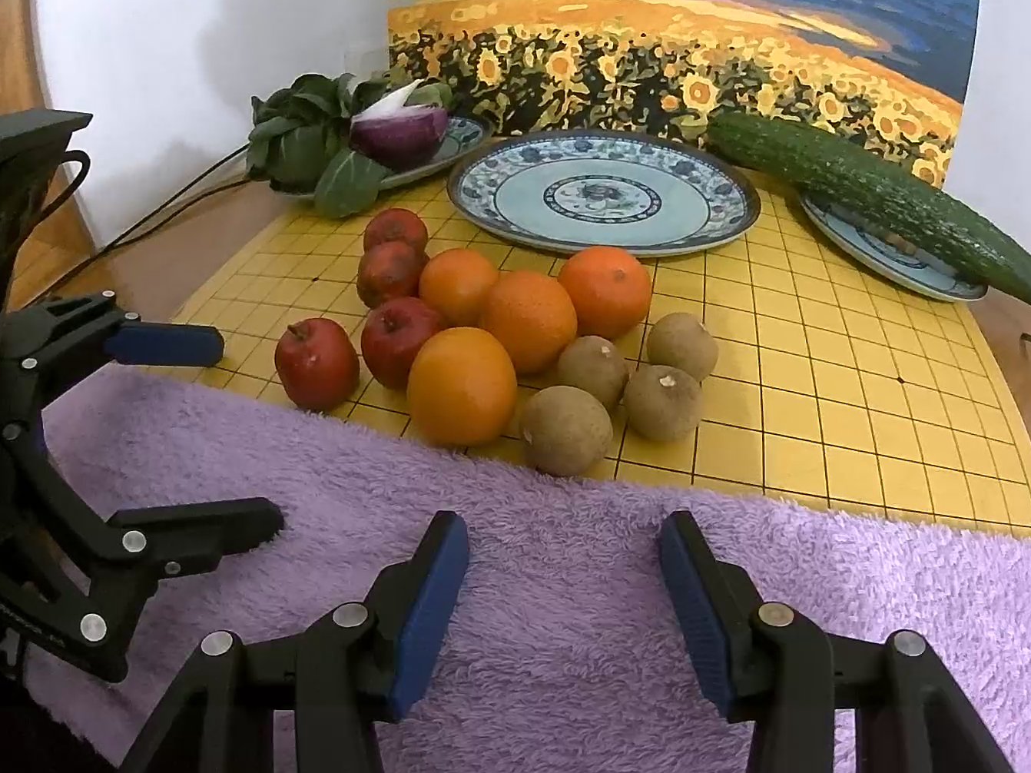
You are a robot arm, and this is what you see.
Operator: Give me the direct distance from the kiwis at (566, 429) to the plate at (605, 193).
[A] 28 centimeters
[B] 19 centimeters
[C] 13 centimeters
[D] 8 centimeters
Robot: B
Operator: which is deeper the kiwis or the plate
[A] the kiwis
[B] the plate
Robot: B
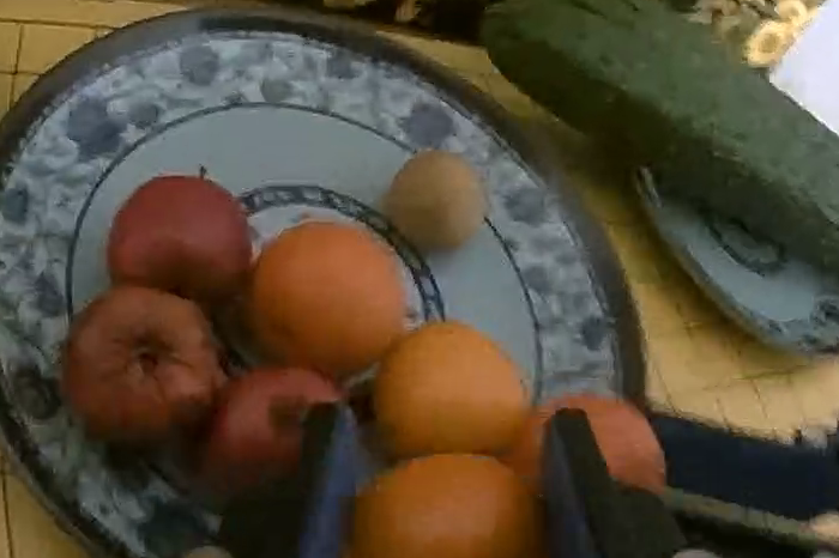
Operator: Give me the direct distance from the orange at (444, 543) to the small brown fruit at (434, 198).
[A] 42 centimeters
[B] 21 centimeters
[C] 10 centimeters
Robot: C
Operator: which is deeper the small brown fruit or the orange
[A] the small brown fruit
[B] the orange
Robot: A
